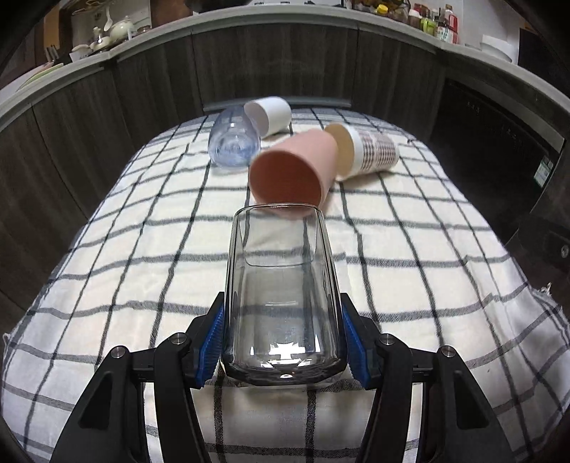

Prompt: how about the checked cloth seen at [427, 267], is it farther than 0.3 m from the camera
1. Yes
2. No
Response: 2

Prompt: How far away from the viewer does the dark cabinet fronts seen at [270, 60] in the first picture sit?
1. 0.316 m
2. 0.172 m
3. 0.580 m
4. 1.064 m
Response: 3

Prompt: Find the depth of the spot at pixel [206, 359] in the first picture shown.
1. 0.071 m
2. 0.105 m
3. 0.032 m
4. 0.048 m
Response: 1

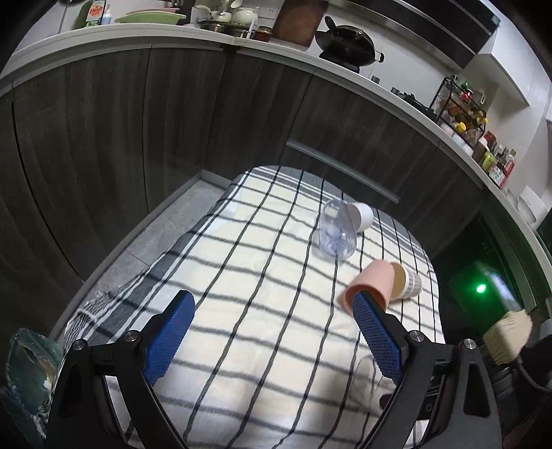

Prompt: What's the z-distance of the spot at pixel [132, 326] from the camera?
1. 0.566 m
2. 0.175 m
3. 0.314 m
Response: 2

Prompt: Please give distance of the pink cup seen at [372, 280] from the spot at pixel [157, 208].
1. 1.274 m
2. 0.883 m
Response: 2

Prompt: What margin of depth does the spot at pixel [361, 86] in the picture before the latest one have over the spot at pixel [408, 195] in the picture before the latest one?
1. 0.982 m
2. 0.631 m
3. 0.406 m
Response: 3

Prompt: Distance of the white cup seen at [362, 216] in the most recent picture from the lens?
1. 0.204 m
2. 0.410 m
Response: 2

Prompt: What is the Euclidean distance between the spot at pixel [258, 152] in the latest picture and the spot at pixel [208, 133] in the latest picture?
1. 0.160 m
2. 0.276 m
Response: 2

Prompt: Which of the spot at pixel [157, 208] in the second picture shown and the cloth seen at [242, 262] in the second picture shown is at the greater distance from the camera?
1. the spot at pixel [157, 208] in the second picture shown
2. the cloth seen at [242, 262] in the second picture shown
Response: 1

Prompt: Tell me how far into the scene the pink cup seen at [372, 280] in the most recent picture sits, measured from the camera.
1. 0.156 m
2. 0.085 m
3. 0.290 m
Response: 3

